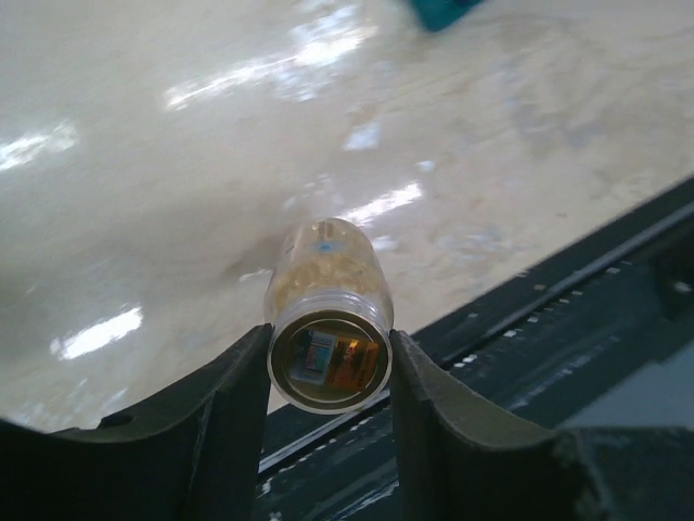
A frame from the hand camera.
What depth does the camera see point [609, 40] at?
12 inches, roughly.

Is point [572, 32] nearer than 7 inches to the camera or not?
No.

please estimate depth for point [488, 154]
That's 12 inches.

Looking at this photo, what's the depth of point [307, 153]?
The depth is 10 inches.

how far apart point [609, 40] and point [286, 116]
10 inches

